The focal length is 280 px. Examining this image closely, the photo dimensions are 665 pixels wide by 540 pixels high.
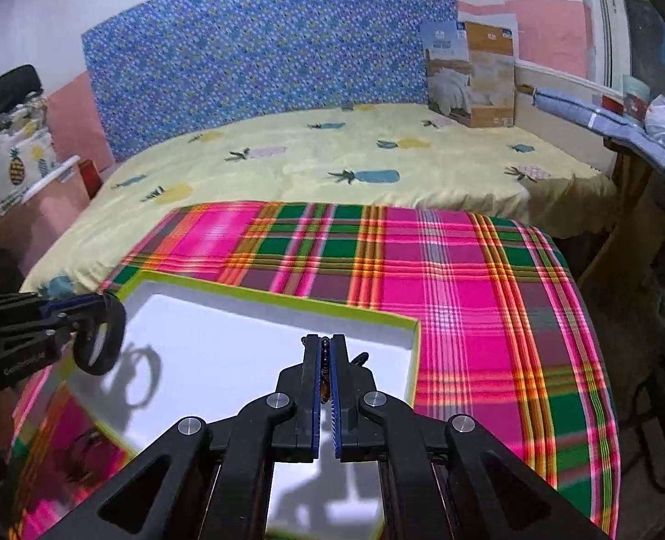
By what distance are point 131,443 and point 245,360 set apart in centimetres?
12.0

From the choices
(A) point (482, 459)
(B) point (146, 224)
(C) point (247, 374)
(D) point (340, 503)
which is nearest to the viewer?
(A) point (482, 459)

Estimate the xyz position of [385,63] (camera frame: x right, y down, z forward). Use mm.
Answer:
(280, -1038, 1136)

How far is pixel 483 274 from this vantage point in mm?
256

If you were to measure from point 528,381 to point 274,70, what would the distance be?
4.659 feet

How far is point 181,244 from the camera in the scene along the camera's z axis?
0.339 m

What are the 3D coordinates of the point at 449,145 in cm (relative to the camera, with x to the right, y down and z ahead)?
(38.7, -40.7, 81.4)

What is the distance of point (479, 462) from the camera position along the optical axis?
0.152 ft

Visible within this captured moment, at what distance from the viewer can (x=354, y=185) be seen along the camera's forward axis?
58.8cm

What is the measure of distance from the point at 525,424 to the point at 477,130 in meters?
1.210

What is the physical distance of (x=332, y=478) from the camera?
0.136 meters

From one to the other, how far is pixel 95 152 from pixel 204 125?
2.083 feet

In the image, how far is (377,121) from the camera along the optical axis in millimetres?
1062

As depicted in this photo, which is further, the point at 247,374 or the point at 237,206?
the point at 237,206

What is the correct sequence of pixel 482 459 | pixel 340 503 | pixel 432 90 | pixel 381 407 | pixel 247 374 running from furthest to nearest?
pixel 432 90, pixel 247 374, pixel 340 503, pixel 381 407, pixel 482 459

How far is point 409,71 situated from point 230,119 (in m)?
0.948

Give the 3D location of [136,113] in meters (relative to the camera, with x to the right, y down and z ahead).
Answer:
(-0.962, -0.785, 0.993)

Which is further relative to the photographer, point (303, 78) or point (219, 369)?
point (303, 78)

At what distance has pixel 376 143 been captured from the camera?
32.69 inches

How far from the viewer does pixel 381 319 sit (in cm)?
19.5

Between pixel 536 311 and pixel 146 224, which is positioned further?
pixel 146 224

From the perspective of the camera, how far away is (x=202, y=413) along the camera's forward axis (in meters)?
0.170

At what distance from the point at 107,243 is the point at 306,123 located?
93.0 cm
